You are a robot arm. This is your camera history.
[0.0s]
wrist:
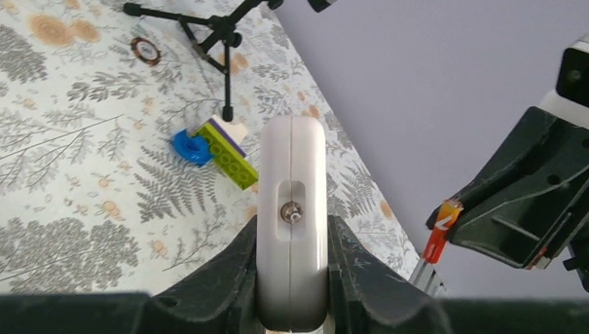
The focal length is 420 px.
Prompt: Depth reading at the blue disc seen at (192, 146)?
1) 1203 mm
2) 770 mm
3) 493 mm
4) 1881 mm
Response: 3

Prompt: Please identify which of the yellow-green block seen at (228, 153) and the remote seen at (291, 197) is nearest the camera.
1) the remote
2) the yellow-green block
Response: 1

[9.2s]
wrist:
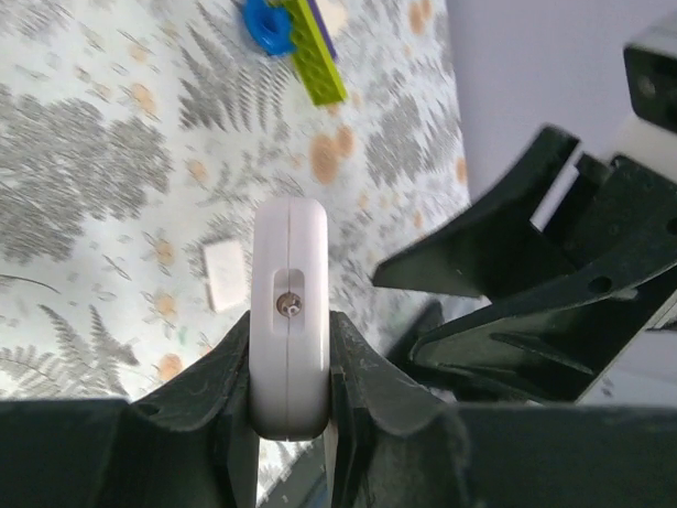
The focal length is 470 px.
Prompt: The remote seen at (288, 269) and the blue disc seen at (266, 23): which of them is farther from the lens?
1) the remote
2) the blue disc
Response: 2

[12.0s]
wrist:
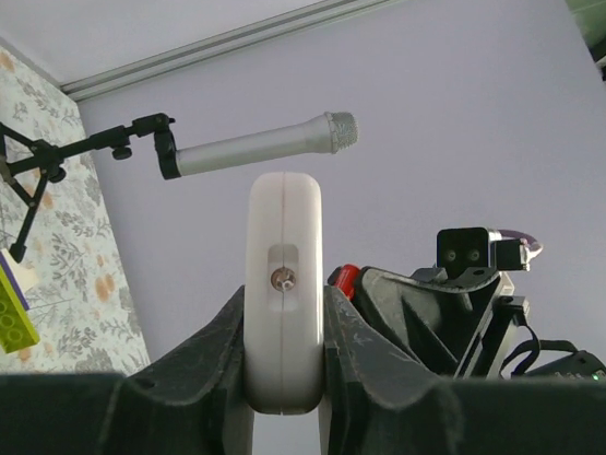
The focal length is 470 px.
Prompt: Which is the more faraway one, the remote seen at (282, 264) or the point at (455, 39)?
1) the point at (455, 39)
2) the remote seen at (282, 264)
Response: 1

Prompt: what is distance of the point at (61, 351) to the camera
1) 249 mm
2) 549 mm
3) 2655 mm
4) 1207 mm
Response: 2

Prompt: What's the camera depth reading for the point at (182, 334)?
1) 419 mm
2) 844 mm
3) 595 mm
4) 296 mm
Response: 2

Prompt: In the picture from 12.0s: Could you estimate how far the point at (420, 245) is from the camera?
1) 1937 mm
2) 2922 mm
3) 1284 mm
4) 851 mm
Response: 4

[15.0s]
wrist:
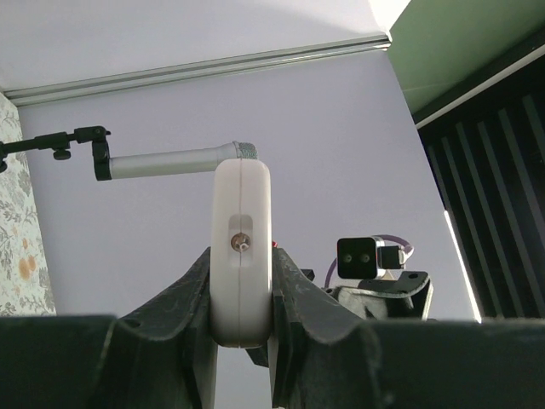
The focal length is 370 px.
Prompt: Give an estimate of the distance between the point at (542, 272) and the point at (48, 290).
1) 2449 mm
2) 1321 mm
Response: 1

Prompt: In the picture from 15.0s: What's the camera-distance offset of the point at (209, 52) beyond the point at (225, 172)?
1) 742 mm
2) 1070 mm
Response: 1

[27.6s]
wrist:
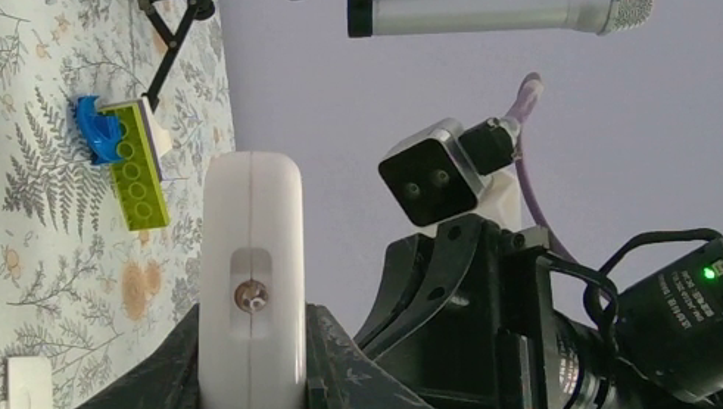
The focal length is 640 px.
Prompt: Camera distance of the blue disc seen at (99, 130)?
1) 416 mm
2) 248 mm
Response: 1

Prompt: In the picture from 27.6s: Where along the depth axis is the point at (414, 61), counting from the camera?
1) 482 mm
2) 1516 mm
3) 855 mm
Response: 3

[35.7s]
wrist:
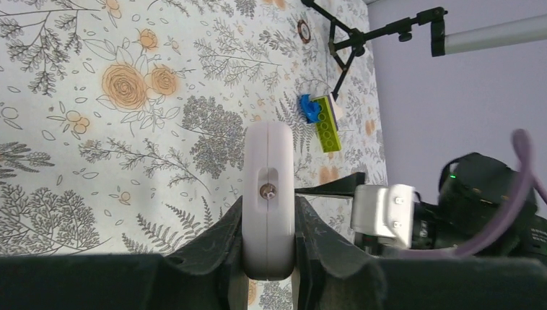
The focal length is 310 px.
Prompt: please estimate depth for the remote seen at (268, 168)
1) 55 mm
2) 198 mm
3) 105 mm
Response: 3

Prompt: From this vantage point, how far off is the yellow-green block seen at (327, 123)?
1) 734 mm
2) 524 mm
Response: 2

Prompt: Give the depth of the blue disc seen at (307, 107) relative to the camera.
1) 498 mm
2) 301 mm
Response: 1

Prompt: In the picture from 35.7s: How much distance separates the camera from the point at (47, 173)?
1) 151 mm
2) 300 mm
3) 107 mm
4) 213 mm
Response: 4

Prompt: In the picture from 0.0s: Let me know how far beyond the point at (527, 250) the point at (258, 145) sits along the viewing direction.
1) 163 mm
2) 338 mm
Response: 2

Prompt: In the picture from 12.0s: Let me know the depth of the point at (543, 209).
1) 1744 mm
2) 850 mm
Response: 2

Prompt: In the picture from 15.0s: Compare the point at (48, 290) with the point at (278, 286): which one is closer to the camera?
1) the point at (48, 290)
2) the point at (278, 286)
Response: 2

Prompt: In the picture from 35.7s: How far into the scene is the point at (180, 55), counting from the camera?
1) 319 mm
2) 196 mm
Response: 1

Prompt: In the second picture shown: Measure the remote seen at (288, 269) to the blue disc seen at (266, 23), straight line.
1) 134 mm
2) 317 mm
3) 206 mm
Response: 2

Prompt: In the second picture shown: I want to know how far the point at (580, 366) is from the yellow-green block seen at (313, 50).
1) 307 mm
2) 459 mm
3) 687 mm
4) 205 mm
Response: 1

